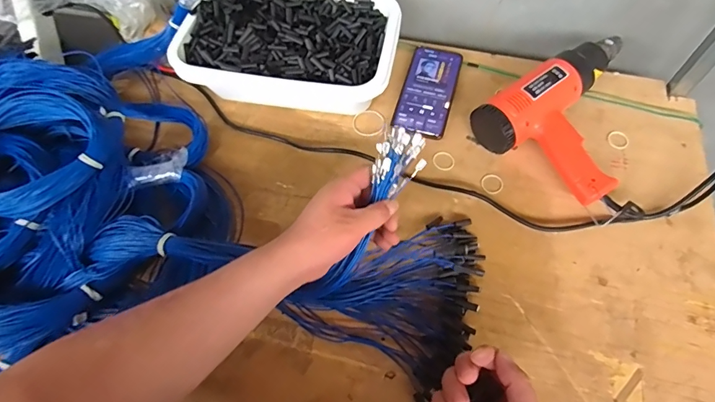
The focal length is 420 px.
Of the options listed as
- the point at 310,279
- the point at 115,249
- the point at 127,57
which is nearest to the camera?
the point at 310,279

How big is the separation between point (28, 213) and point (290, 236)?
0.30 metres

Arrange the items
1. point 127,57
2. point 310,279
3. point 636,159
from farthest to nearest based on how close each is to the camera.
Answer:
point 127,57
point 636,159
point 310,279

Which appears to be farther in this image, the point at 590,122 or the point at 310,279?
the point at 590,122

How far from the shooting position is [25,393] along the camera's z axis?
347 mm

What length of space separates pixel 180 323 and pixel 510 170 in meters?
0.42

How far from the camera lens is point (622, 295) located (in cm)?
47.2

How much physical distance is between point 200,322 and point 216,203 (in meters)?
0.19

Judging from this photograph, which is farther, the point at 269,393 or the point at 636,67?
the point at 636,67

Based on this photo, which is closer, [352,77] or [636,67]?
[352,77]

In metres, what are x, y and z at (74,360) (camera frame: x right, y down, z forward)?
(-0.223, 0.125, 0.366)

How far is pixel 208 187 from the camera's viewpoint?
0.56 meters

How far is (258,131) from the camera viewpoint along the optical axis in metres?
0.62

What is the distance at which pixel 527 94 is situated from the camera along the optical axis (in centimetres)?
52.5

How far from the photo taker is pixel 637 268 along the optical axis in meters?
0.49

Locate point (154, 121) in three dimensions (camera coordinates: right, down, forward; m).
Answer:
(-0.281, -0.114, 0.615)

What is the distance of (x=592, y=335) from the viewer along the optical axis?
0.46m

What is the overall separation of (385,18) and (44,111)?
45.2cm

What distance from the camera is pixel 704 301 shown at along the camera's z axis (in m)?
0.47

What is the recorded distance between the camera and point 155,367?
15.42 inches

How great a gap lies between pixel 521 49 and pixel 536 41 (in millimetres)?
30

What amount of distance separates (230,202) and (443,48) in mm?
400

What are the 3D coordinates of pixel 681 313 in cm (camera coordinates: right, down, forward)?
(37.5, 12.9, 46.0)
